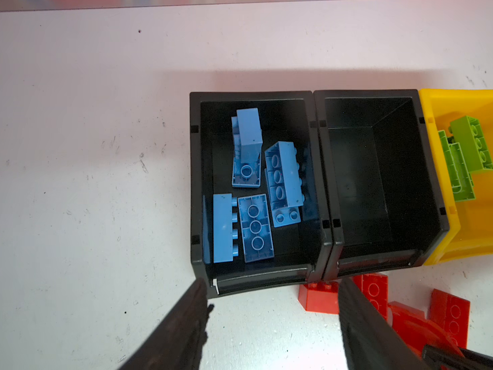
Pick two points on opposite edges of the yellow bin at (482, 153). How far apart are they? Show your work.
Real size ≈ 18.1 cm
Edges: (481, 90), (486, 254)
Size in pixels = √((486 − 481)² + (254 − 90)²) = 164 px
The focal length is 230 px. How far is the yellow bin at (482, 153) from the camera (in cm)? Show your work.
Distance = focal length × real size ÷ size in pixels = 230 × 18.1 ÷ 164 = 25.4 cm
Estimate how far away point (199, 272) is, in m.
0.190
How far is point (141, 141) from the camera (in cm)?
27.2
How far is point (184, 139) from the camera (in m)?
0.280
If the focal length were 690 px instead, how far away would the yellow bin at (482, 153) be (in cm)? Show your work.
Distance = focal length × real size ÷ size in pixels = 690 × 18.1 ÷ 164 = 76.2 cm
